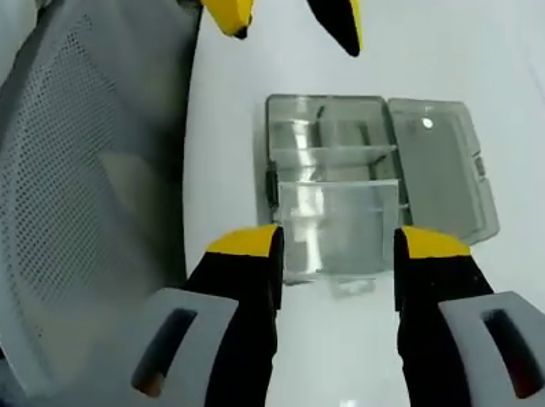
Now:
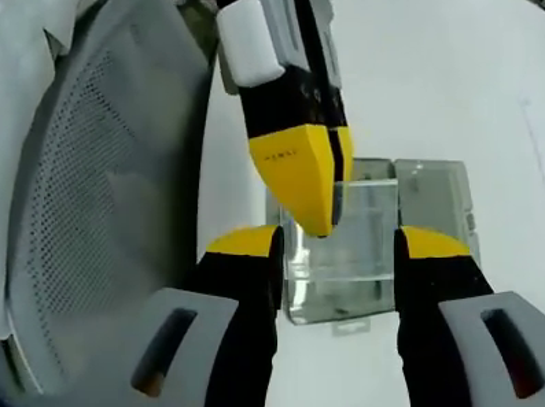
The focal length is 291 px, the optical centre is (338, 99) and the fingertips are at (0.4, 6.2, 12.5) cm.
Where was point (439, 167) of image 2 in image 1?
[439, 109]
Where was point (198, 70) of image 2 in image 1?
[182, 35]
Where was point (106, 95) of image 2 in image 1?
[88, 51]
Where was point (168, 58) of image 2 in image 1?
[150, 19]
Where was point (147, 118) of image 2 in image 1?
[131, 78]
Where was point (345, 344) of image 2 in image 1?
[346, 308]
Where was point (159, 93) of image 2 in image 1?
[143, 54]
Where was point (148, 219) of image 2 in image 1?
[134, 185]
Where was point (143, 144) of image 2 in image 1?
[127, 104]
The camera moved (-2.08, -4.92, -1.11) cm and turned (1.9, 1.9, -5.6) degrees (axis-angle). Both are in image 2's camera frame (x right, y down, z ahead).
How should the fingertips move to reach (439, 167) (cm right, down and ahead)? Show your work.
Match in image 1: (439, 109)
Lens distortion: too large to triangulate
Estimated depth ≈ 33.9 cm
Right of the camera ≈ 12.6 cm
Down from the camera ≈ 8.5 cm
From the fingertips = (right, down, depth) − fingertips = (12.6, 8.5, 33.9) − (0.4, 6.2, 12.5) = (12.2, 2.3, 21.4) cm
Is that point where the fingertips would close? no
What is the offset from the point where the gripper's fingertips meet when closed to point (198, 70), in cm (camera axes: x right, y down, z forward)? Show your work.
Match in image 1: (182, 35)
Lens distortion: too large to triangulate
Estimated depth ≈ 31.1 cm
Right of the camera ≈ -16.4 cm
Down from the camera ≈ -3.4 cm
From the fingertips = (right, down, depth) − fingertips = (-16.4, -3.4, 31.1) − (0.4, 6.2, 12.5) = (-16.8, -9.6, 18.6) cm
Is that point where the fingertips would close? no
